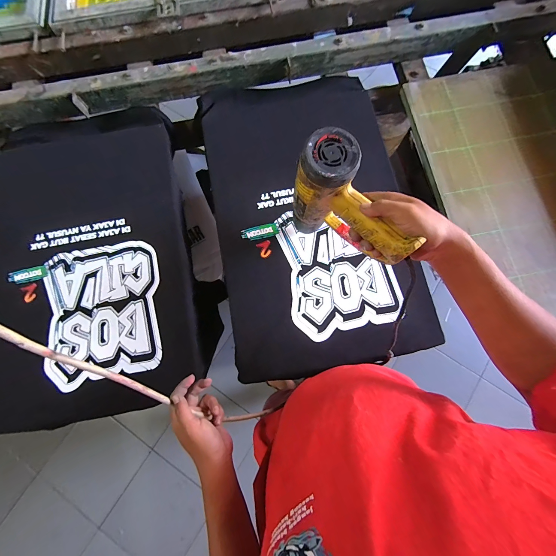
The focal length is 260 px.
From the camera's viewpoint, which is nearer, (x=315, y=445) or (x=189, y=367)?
(x=315, y=445)

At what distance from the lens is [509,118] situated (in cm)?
62.8

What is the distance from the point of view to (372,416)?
302 millimetres

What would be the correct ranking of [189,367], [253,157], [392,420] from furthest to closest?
[253,157], [189,367], [392,420]

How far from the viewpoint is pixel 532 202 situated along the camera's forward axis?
1.855ft

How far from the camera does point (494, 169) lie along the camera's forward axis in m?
0.584

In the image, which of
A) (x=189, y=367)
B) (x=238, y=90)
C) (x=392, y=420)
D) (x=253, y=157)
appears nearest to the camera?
(x=392, y=420)

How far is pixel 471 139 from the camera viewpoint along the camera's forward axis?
1.960 ft

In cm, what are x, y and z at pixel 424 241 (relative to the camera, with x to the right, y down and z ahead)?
(16.4, -4.1, 29.5)

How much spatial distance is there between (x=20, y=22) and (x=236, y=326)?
2.805 feet

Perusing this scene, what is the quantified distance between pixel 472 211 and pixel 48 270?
893mm

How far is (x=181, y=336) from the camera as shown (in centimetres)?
52.4

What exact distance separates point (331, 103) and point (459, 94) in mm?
294

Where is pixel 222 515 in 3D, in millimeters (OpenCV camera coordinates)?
(-74, 314, 349)

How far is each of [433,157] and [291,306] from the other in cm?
46.1

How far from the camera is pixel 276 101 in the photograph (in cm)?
65.4

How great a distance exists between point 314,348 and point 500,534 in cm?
35.3

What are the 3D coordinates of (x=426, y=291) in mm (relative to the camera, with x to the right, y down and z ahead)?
(291, 27, 519)

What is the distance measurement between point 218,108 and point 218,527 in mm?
792

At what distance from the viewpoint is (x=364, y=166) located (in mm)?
626

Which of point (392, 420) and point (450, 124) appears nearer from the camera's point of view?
point (392, 420)

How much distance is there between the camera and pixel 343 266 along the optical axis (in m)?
0.542

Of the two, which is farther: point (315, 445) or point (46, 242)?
point (46, 242)
